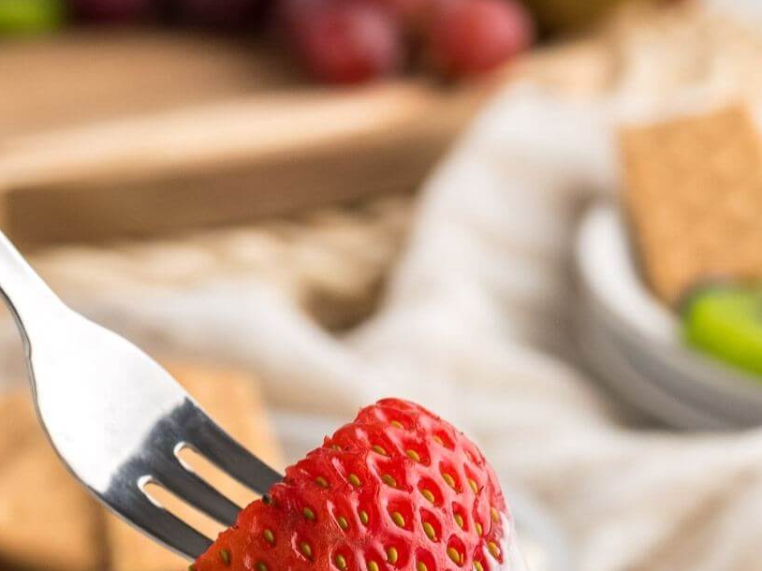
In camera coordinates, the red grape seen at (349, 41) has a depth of 0.67 metres.
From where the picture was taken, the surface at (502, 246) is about 0.63 metres away.
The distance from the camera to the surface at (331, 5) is 0.68 metres.
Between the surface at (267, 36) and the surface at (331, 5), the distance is 0.04 metres.
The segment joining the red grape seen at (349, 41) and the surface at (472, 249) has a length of 0.07 metres.
